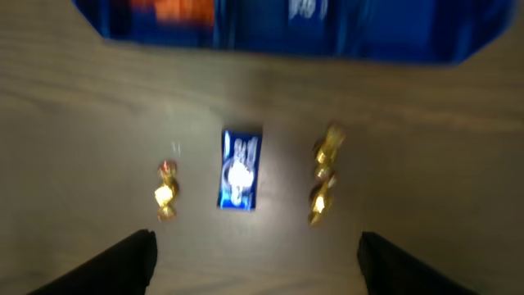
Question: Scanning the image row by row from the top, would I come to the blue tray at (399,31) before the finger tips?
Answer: Yes

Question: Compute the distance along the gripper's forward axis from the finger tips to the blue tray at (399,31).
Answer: Roughly 21.0 cm

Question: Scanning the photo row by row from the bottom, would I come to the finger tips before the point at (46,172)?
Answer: Yes

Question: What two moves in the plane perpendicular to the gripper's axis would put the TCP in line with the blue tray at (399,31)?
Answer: Right 13.0 cm, up 5.3 cm

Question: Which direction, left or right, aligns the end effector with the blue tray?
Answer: Right

